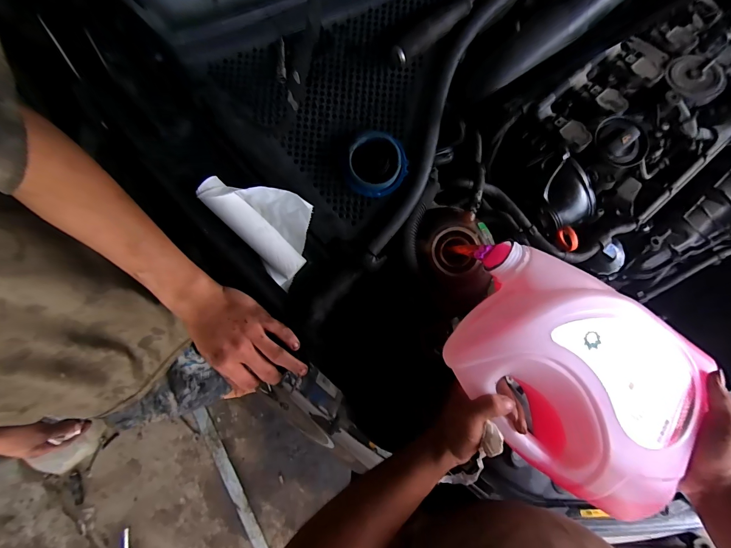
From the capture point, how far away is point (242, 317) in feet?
1.213

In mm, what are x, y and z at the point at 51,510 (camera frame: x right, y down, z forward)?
(-1069, 805, 1141)

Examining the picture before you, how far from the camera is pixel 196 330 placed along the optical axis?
14.27 inches

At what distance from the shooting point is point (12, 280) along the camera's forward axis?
30.2cm

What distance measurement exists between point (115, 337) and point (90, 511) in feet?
3.919

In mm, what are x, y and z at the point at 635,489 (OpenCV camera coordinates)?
(298, 238, 370)

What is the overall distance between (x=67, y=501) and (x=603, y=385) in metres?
1.676

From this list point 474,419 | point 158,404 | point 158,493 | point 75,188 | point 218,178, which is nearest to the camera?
point 75,188

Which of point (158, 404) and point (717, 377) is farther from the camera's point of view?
point (158, 404)

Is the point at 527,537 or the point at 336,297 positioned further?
the point at 336,297

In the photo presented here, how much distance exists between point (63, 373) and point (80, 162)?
28.6 centimetres

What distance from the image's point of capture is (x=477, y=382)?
0.361 m

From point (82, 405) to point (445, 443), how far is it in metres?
0.556

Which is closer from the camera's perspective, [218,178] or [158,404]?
[218,178]

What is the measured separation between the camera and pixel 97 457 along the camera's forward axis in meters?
1.211

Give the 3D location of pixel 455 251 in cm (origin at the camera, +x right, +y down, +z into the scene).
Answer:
(12.4, -3.2, 46.3)

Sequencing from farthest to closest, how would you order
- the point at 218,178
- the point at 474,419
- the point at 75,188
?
the point at 218,178 > the point at 474,419 > the point at 75,188

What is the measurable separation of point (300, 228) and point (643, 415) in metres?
0.443

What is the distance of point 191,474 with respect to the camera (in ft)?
3.951

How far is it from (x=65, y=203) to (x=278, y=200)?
0.671 ft

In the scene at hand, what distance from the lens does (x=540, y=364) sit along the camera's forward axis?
351mm

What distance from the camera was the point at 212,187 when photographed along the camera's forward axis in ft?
1.355

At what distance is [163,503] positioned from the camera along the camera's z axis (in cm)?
120.1
